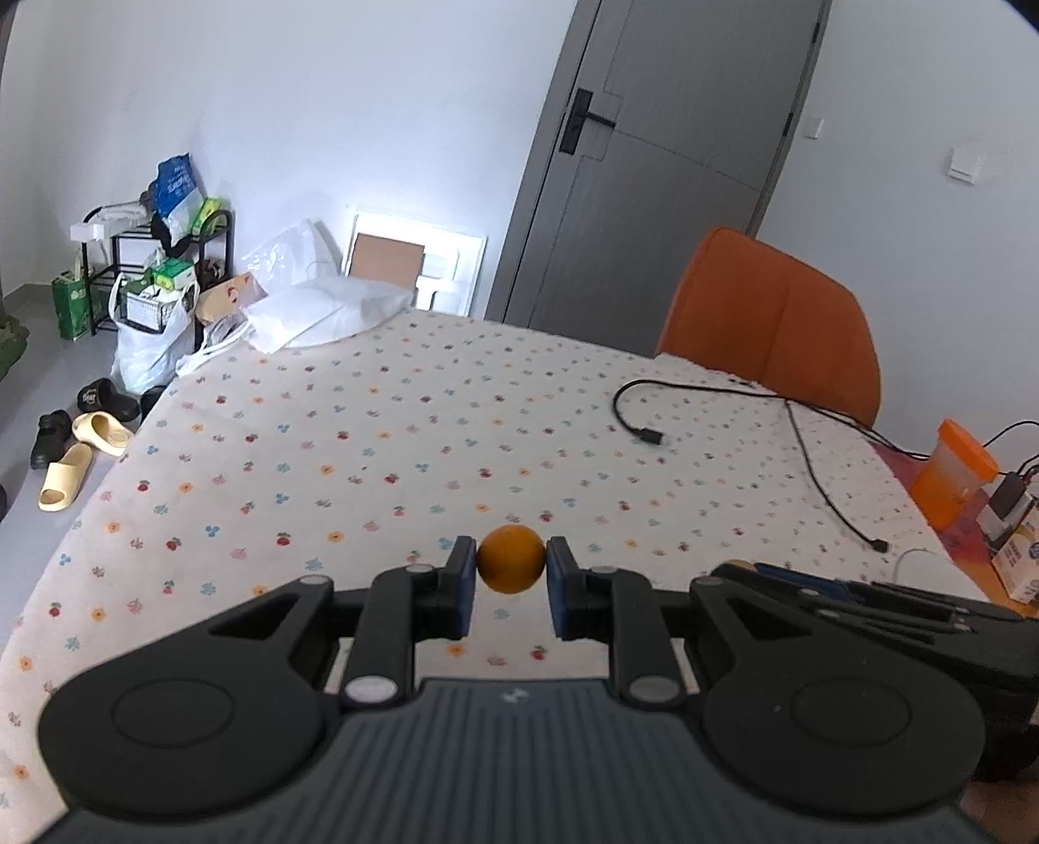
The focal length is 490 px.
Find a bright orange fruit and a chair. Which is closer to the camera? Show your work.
Bright orange fruit: pixel (511, 559), depth ~ 13.2 cm
Chair: pixel (773, 311), depth ~ 71.8 cm
Comparison: 13.2 < 71.8
Answer: bright orange fruit
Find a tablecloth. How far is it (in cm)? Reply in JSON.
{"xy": [389, 441], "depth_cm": 29.2}
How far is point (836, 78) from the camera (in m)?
1.044
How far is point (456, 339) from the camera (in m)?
0.426
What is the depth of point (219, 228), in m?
1.359
